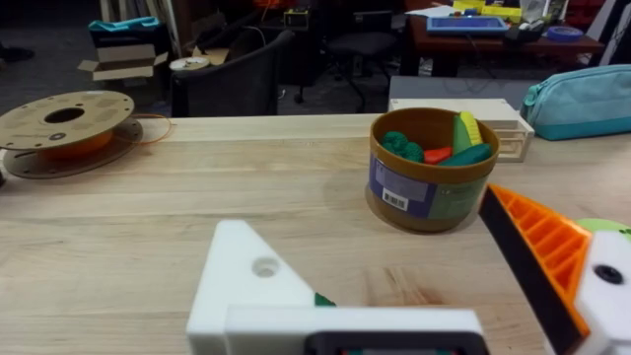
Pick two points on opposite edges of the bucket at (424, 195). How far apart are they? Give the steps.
True size ≈ 12.2 cm
Edges: (370, 168), (490, 172)
Apparent size = √((490 − 370)² + (172 − 168)²) = 120 px
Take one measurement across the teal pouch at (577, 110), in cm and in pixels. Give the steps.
True size ≈ 10.0 cm
Edges: (573, 72), (580, 136)
Apparent size = √((580 − 573)² + (136 − 72)²) = 64 px
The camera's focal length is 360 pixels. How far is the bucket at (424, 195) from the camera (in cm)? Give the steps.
Distance from the camera = focal length × true size / apparent size = 360 × 12.2 / 120 = 36.6 cm
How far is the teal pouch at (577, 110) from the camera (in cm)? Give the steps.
Distance from the camera = focal length × true size / apparent size = 360 × 10.0 / 64 = 56.2 cm
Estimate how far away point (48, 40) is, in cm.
402.4
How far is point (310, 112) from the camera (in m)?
2.545
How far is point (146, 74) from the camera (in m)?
2.686
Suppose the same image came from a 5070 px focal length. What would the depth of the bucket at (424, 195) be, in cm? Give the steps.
Distance from the camera = focal length × true size / apparent size = 5070 × 12.2 / 120 = 515.5 cm
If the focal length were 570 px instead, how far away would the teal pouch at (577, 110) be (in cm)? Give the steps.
Distance from the camera = focal length × true size / apparent size = 570 × 10.0 / 64 = 89.1 cm
